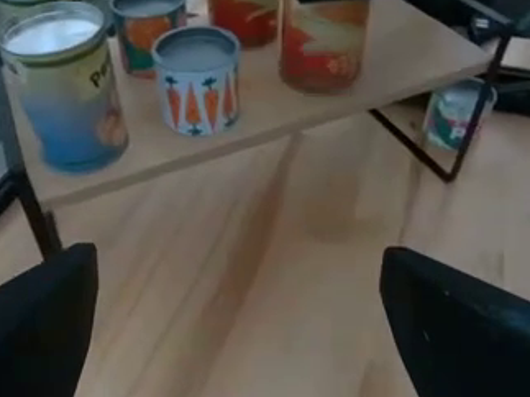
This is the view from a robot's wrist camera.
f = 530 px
tool tip to the silver-topped can at (x=196, y=50): 30.6 cm
in-plane offset from the gripper axis to the corn can at (x=324, y=25): Right: 7.7 cm, up: 3.2 cm
